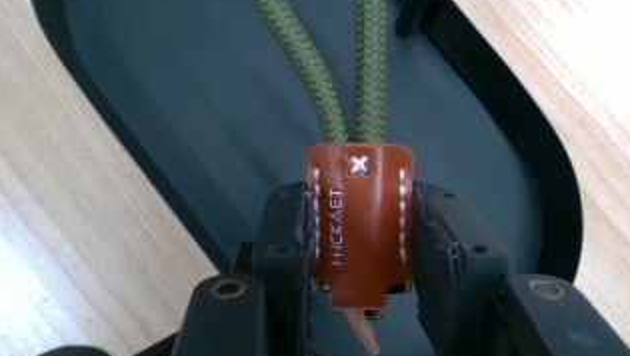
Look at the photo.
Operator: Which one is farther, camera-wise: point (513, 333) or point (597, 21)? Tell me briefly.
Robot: Given point (513, 333) and point (597, 21), the farther one from the lens is point (597, 21).
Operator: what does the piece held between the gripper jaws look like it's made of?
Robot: stitched brown leather
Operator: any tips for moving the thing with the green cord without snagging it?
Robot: Keep a firm, gentle grip on the leather part and lift slowly so the cord loops clear the tray rim.
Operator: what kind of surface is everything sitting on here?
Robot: It looks like a light wood-grain tabletop.
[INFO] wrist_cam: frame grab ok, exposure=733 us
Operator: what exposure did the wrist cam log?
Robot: 733 us
